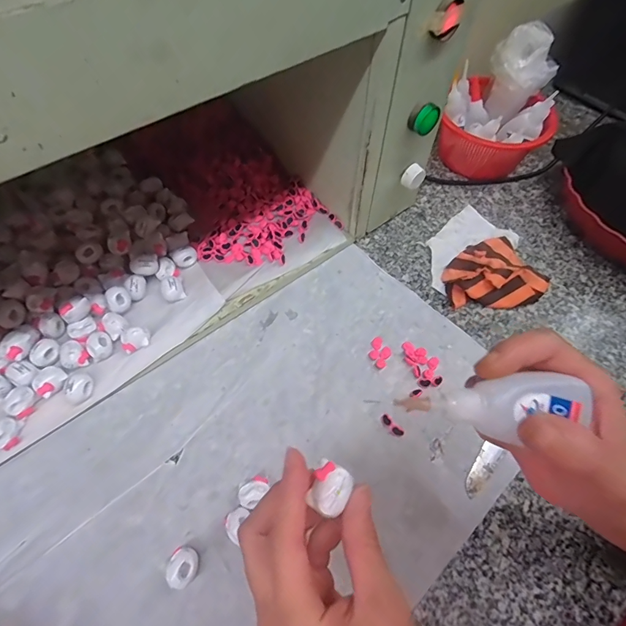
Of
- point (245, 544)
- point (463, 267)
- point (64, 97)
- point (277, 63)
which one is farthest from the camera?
point (463, 267)

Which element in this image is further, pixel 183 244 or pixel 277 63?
pixel 183 244

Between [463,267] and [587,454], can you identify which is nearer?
[587,454]

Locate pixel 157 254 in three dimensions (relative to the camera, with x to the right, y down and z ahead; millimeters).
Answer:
(-161, -60, 401)

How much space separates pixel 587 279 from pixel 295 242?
34.2cm

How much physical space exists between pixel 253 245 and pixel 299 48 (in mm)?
228

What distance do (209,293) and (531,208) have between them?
16.74 inches

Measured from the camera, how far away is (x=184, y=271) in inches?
16.42

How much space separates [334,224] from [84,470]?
0.350 m

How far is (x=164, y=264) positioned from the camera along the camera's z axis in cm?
40.3

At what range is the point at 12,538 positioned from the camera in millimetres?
301

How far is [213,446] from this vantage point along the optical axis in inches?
13.52

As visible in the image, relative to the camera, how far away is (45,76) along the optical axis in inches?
6.62

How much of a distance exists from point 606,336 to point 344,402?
0.957 ft

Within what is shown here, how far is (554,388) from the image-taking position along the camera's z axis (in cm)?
17.9

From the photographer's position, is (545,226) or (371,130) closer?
(371,130)

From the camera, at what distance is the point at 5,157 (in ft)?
0.585

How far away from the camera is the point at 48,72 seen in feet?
0.551

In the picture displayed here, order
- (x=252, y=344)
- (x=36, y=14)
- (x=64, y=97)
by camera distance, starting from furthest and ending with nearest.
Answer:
(x=252, y=344) > (x=64, y=97) > (x=36, y=14)

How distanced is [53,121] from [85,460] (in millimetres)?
277

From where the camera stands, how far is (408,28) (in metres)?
0.289

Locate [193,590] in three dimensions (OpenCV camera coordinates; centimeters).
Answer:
(-9.0, 20.8, 29.2)

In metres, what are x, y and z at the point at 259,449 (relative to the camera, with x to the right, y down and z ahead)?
(-0.047, 0.121, 0.344)
